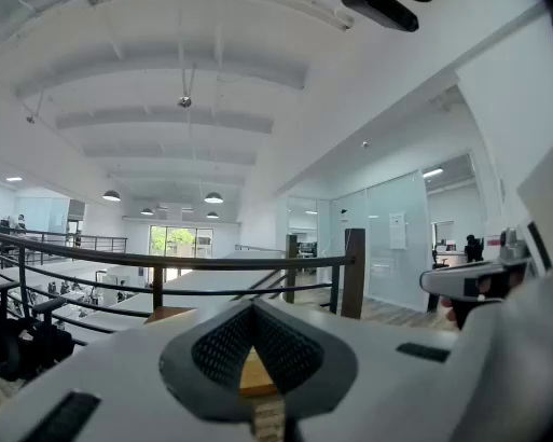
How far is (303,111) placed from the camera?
248.6cm

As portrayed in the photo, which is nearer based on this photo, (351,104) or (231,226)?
(351,104)

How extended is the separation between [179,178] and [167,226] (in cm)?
198.1

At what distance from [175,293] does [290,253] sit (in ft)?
7.419

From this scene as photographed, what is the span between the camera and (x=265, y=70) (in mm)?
2175

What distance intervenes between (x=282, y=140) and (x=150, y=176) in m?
4.973

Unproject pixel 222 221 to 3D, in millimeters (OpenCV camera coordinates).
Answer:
(-2170, 26, 6329)

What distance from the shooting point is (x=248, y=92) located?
2767mm

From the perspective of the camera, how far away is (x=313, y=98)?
219.1 cm

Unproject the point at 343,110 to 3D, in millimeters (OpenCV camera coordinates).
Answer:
(801, -1252, 1632)

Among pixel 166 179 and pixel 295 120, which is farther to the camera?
pixel 166 179

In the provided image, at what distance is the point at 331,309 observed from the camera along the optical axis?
4.749 ft

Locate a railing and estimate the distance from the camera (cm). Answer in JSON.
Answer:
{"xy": [177, 263], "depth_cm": 92.9}

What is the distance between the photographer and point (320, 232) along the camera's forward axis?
4.795 m

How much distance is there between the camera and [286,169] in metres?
3.130

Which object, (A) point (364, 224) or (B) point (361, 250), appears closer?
(B) point (361, 250)

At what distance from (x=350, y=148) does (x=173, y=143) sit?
4765 mm

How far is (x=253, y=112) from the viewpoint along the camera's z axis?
3.401 meters
